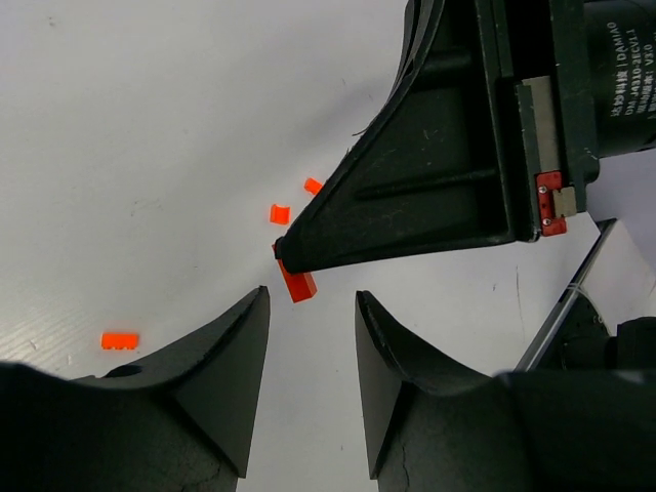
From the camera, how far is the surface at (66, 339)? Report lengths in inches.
11.2 inches
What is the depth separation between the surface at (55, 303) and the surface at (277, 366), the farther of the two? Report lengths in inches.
2.6 inches
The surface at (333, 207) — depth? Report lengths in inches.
5.6 inches
